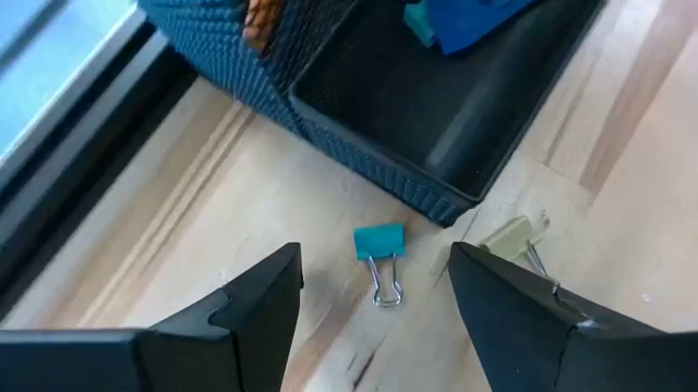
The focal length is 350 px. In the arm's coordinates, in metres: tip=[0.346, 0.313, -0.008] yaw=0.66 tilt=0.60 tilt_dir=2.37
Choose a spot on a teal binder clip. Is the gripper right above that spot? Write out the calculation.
Teal binder clip: at (380, 256)
Spot straight below the gripper: (384, 260)
Gap right in the picture ≈ -0.002 m
Gap up in the picture ≈ 0.001 m
Picture right, in the arm's axes = (cos(yaw), sin(yaw)) = (cos(0.66), sin(0.66)) = (0.790, 0.613)
Picture up, in the arm's axes = (-sin(yaw), cos(yaw)) = (-0.613, 0.790)
Move = gap right × picture right + gap up × picture up = -0.002 × (0.790, 0.613) + 0.001 × (-0.613, 0.790) = (-0.002, 0.000) m
Goal = tip + move = (0.346, 0.313) + (-0.002, 0.000) = (0.344, 0.313) m
Length of the move = √((-0.002)² + 0.000²) = 0.002 m
Lined up (within 0.02 m)? 0.002 < 0.02, so yes
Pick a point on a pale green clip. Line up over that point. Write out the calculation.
Pale green clip: at (518, 236)
Spot straight below the gripper: (384, 260)
Gap right in the picture ≈ 0.042 m
Gap up in the picture ≈ 0.007 m
Picture right, in the arm's axes = (cos(yaw), sin(yaw)) = (cos(0.66), sin(0.66)) = (0.790, 0.613)
Picture up, in the arm's axes = (-sin(yaw), cos(yaw)) = (-0.613, 0.790)
Move = gap right × picture right + gap up × picture up = 0.042 × (0.790, 0.613) + 0.007 × (-0.613, 0.790) = (0.029, 0.031) m
Goal = tip + move = (0.346, 0.313) + (0.029, 0.031) = (0.375, 0.344) m
Length of the move = √(0.029² + 0.031²) = 0.042 m
Lined up before moving (within 0.02 m)? 0.042 ≥ 0.02, so no
